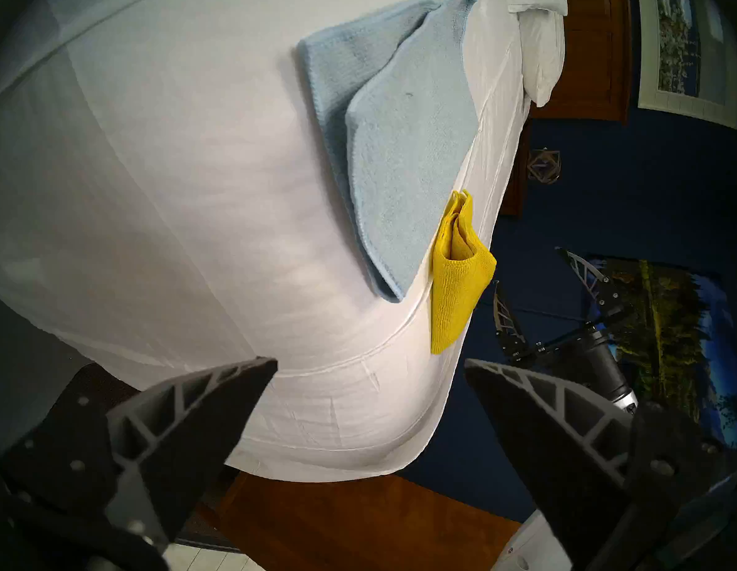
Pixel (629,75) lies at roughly 126.5cm from the camera.
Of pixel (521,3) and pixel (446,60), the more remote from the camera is pixel (521,3).
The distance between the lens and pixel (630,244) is 153.2cm.
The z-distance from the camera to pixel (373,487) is 86.2cm.
